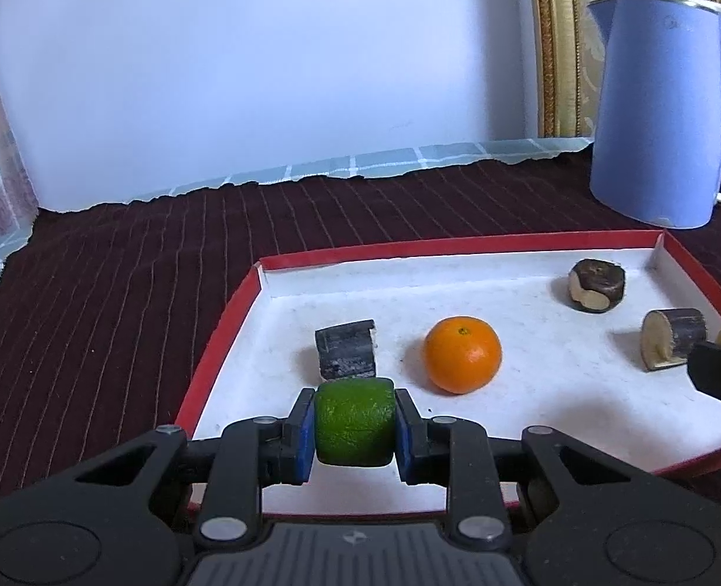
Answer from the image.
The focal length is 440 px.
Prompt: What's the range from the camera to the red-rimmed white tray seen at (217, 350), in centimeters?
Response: 24.2 centimeters.

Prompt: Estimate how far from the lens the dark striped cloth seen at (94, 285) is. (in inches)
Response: 15.2 inches.

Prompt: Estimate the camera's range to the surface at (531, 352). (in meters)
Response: 0.247 meters.

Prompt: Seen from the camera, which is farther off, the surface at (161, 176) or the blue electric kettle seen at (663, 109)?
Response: The surface at (161, 176).

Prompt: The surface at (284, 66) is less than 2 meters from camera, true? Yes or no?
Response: Yes.

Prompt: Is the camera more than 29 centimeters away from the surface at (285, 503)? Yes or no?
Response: No.

